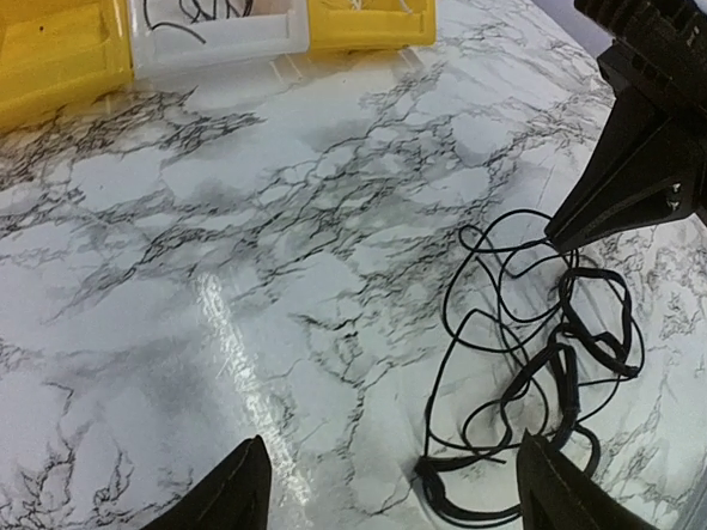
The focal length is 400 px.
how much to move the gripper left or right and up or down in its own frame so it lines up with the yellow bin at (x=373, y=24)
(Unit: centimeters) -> Left by 1.5 centimetres, up by 12.9 centimetres.
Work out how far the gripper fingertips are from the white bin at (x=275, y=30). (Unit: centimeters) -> Roughly 25.8 centimetres.
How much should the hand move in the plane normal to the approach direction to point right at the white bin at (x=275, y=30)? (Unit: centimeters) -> Left by 7.8 centimetres, up by 12.3 centimetres.
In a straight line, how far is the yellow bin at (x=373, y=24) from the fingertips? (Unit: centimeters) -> Roughly 29.3 centimetres.
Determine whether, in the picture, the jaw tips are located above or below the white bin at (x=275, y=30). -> Below.
